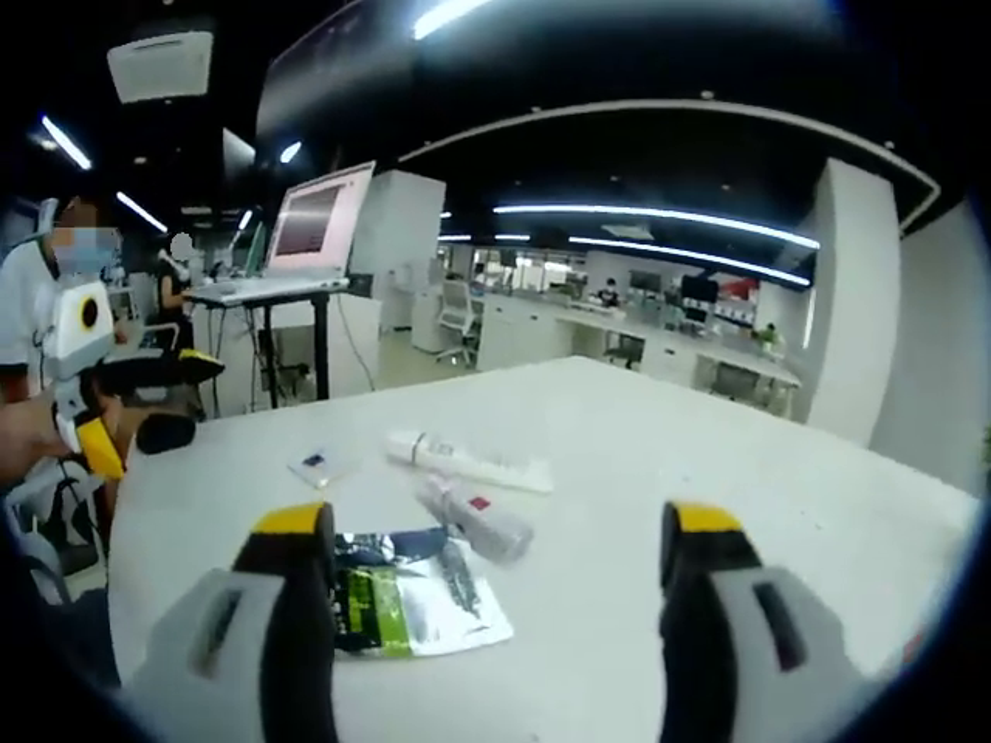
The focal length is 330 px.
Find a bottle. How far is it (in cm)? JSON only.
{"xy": [414, 448], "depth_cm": 33.7}
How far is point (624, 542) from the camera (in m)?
0.25
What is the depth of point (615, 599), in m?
0.19
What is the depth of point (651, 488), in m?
0.34
